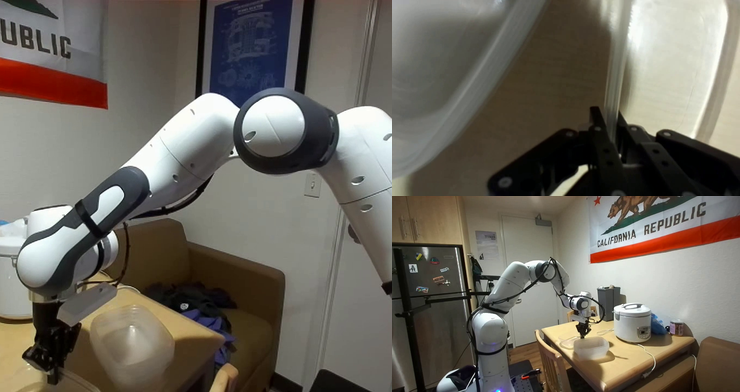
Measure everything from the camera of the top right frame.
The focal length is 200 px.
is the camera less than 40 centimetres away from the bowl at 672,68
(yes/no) Yes
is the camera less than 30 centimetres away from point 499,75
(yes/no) Yes
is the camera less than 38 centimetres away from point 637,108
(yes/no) Yes
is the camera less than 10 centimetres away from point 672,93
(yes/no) No
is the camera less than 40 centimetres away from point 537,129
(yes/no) Yes
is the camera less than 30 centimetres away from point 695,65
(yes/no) Yes
